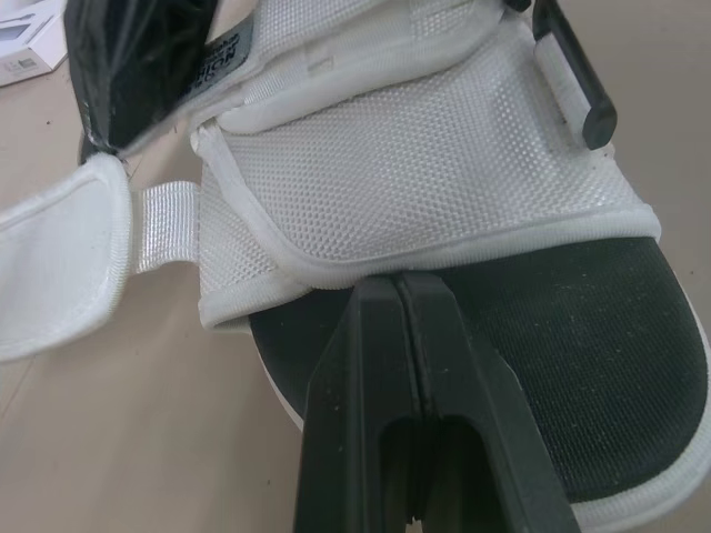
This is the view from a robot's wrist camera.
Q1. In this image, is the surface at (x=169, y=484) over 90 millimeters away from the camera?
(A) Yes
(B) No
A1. (A)

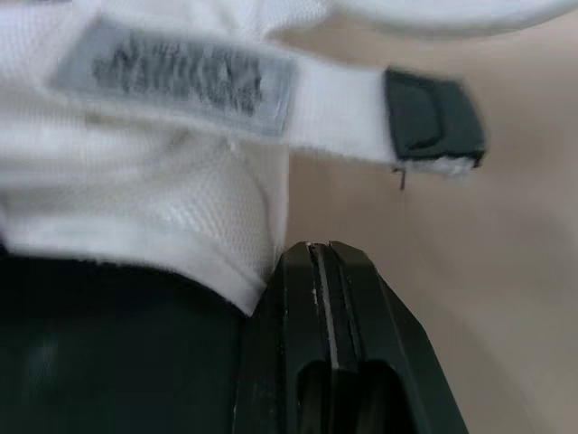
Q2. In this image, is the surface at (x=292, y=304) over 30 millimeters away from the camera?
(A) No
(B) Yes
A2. (B)

